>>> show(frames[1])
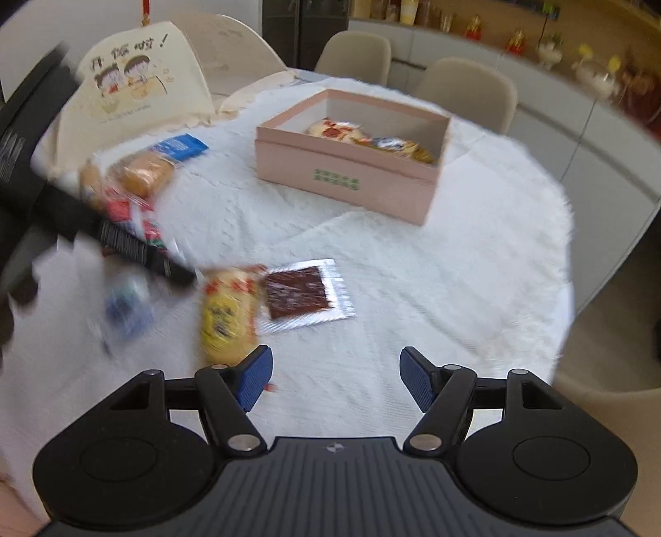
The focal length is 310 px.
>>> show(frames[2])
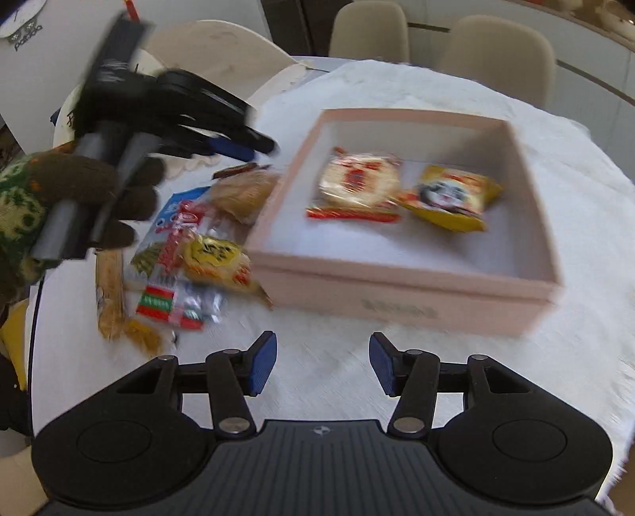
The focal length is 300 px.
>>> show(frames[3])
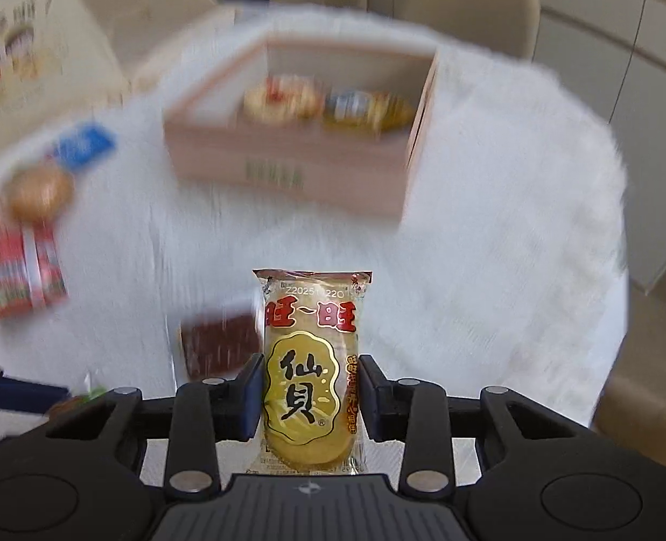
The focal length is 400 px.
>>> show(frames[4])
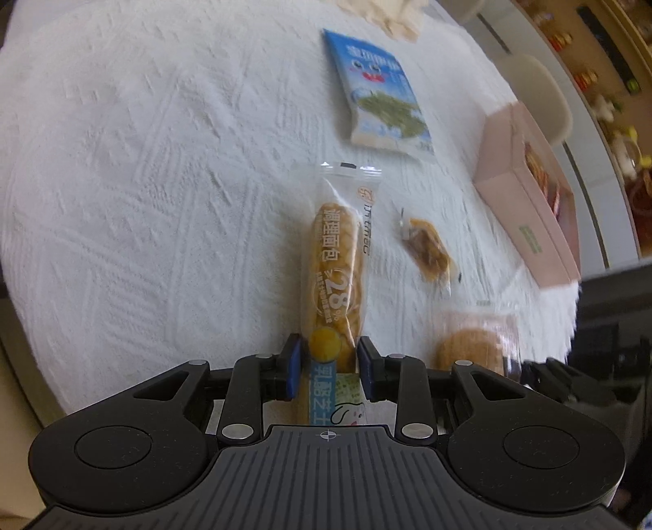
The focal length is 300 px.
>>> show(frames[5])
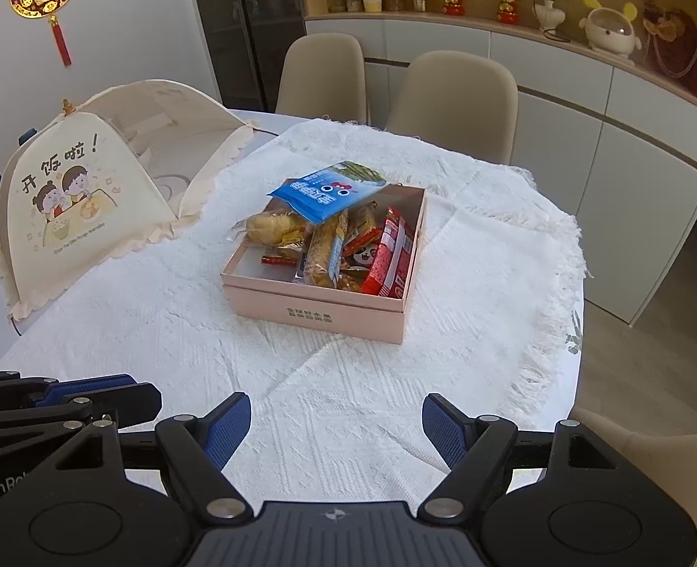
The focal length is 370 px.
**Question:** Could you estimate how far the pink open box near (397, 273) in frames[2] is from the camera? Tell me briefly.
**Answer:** I'd say 6.2 inches.

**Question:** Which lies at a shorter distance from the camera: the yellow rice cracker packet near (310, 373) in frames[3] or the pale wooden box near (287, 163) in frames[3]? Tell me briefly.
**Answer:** The yellow rice cracker packet is closer to the camera.

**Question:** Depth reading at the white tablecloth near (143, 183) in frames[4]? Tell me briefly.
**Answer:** 5.4 inches from the camera.

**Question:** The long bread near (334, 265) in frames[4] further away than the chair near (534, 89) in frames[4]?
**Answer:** No

